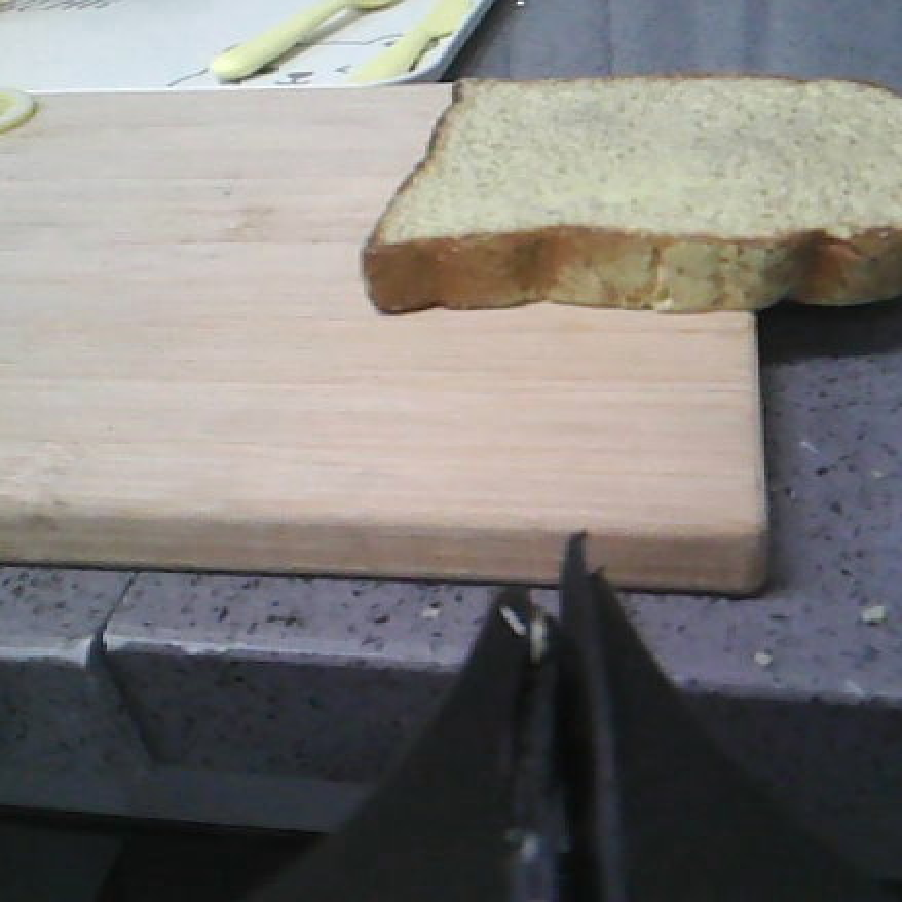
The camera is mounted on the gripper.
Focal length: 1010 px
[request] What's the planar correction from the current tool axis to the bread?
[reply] 3.1 cm right; 2.8 cm up.
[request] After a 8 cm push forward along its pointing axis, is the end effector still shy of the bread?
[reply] Yes.
